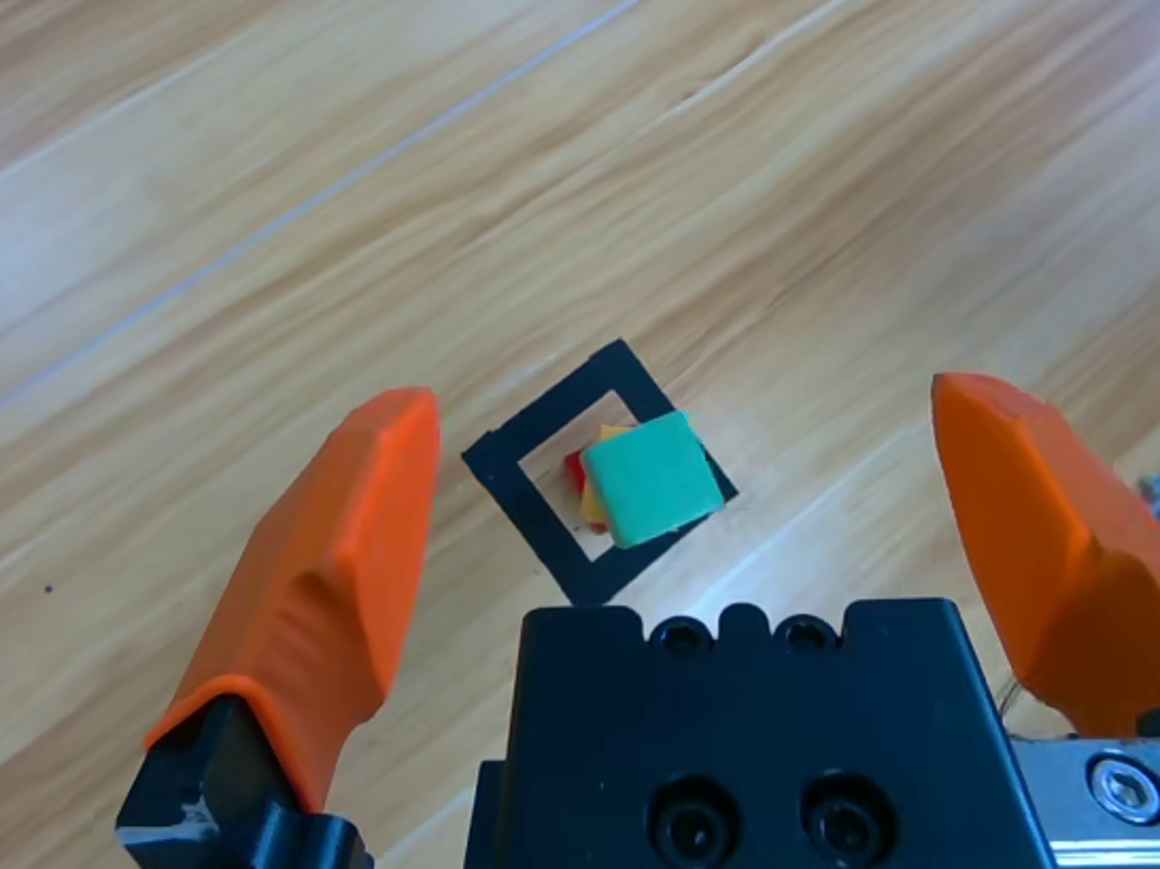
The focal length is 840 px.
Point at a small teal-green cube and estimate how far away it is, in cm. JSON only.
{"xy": [653, 481], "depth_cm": 31.0}
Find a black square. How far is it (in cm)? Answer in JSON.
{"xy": [587, 581], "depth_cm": 41.7}
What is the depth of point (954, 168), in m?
0.484
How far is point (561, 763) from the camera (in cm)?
6.8
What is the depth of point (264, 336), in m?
0.422
